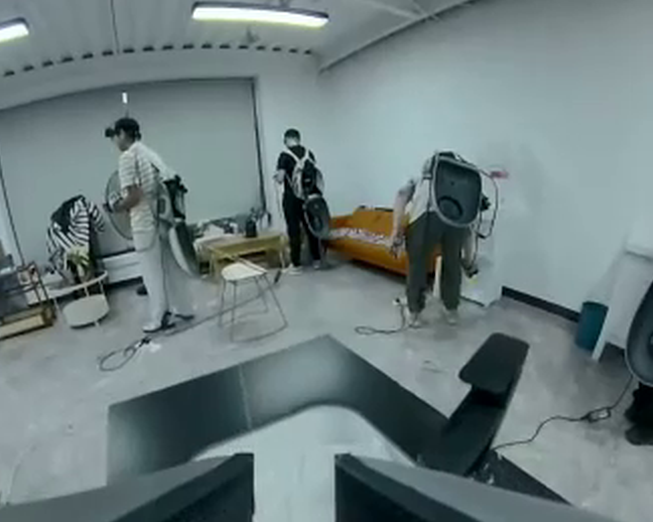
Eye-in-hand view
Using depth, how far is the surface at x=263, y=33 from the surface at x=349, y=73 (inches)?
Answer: Best guess: 48.9 inches.
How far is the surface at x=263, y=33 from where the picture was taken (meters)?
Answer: Its depth is about 3.290 meters.
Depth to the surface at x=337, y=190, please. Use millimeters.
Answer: The surface at x=337, y=190 sits about 4779 millimeters away.
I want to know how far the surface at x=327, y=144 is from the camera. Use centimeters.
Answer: Around 460.2 centimeters.
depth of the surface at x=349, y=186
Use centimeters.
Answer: Depth: 441.5 centimeters.
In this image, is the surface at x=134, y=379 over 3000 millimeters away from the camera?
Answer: No
